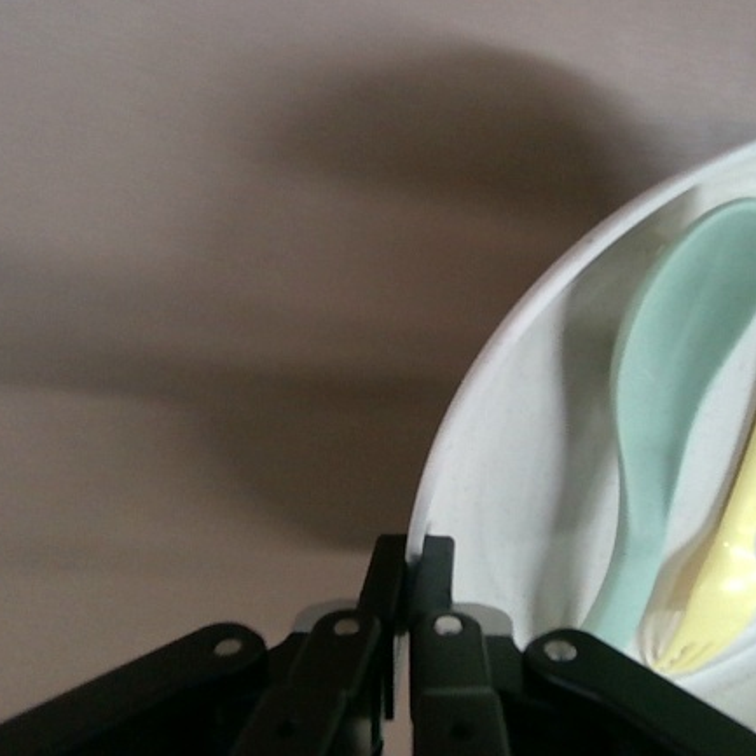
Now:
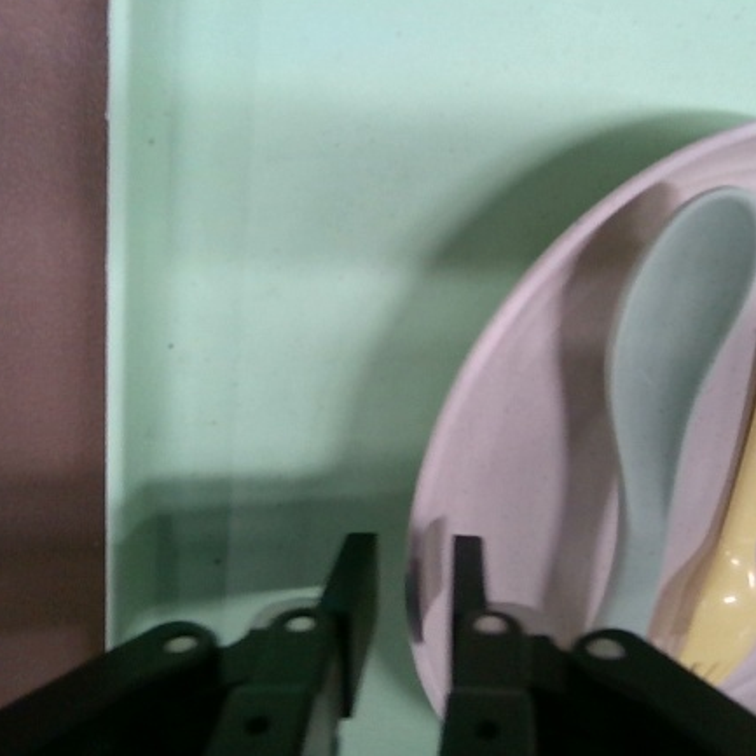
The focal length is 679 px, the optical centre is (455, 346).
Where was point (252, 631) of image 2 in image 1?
on the gripper
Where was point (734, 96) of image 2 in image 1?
out of view
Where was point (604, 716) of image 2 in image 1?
on the gripper
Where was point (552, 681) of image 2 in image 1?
on the gripper
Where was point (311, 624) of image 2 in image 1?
on the gripper
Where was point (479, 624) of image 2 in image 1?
on the gripper
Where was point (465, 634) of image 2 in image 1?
on the gripper
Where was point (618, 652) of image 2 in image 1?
on the gripper
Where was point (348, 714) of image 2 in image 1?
on the gripper
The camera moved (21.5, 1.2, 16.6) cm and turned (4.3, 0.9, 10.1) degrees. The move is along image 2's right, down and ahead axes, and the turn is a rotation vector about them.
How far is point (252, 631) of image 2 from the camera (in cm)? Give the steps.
Same point in image 1: it moves with the camera, so can't triangulate
Estimated depth: about 12.2 cm
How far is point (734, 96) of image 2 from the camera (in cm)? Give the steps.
Same point in image 1: out of view, so can't triangulate
Estimated depth: about 16.7 cm
